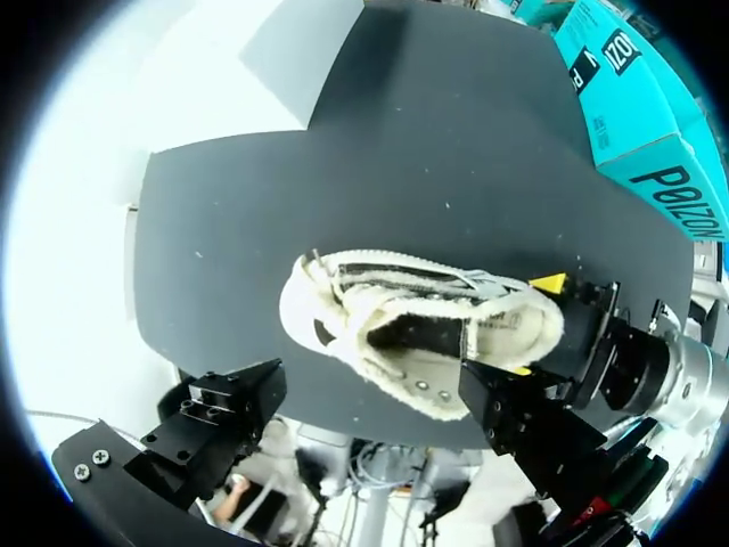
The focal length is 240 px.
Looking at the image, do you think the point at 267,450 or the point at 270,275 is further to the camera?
the point at 267,450

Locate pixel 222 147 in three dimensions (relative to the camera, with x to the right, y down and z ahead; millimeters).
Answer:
(-207, -185, 250)

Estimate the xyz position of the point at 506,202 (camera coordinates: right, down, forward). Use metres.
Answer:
(0.137, -0.079, 0.209)

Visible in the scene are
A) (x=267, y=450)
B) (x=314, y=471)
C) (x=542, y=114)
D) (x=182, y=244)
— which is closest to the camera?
(x=542, y=114)

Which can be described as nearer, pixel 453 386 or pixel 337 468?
pixel 453 386

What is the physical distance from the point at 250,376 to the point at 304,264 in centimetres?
13.4

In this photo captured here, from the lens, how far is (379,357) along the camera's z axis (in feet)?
0.528

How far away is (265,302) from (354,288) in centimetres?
14.2

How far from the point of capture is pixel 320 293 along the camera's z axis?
0.177 m

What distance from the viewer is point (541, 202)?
0.660 feet

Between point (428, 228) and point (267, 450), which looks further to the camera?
point (267, 450)

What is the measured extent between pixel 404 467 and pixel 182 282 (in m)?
0.970

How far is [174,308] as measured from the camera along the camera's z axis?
29.4 cm

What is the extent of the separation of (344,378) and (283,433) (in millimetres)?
1341

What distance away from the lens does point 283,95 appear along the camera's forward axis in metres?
0.165

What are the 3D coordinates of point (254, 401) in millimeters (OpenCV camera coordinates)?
(-41, 43, 70)

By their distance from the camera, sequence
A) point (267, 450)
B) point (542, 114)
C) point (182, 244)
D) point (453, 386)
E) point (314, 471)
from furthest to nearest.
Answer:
point (267, 450) > point (314, 471) > point (182, 244) > point (542, 114) > point (453, 386)

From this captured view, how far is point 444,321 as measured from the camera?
161mm

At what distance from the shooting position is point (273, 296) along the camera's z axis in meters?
0.258

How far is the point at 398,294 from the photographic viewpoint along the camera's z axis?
0.501 feet

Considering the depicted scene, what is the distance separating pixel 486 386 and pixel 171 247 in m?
0.426

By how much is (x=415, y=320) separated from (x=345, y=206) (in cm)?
13.5

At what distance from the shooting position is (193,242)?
272 mm
